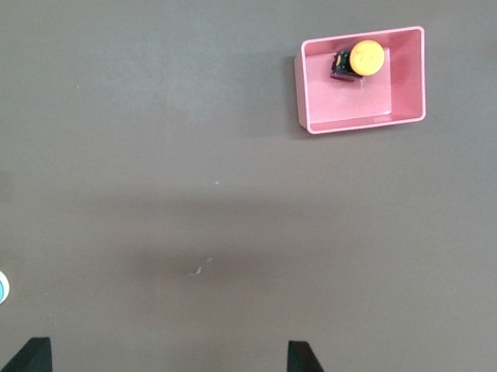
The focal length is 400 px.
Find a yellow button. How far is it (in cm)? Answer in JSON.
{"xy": [366, 55], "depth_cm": 45.6}
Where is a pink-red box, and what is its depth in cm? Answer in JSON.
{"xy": [385, 98], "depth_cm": 54.4}
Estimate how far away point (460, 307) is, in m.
0.609
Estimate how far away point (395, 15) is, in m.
0.525
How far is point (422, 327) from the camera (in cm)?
61.6
